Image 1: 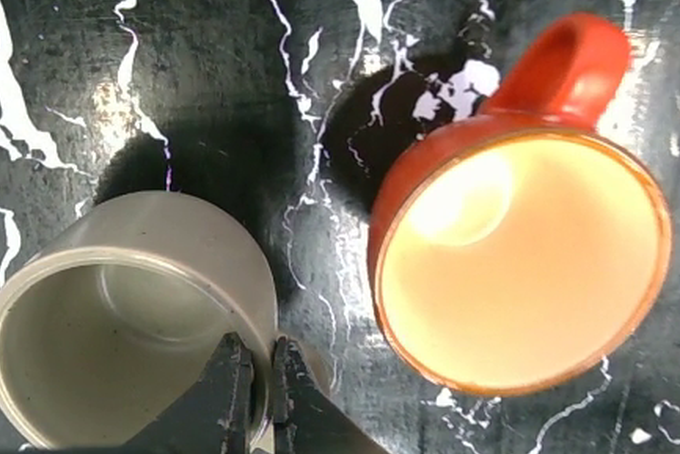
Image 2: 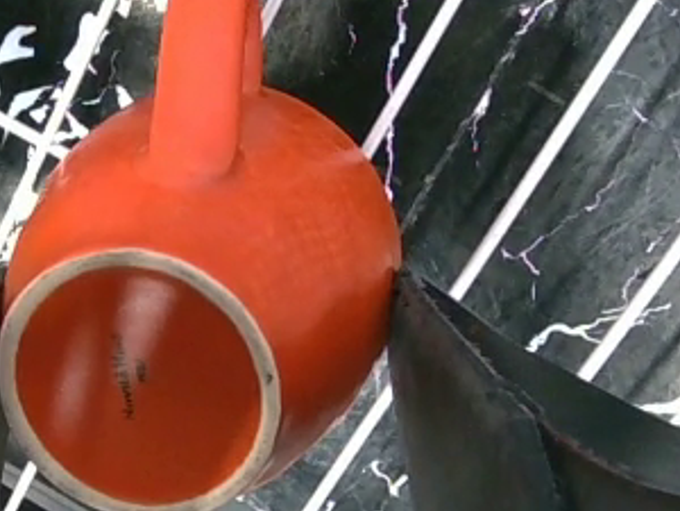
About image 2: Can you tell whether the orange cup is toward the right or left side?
left
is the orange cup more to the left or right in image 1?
right
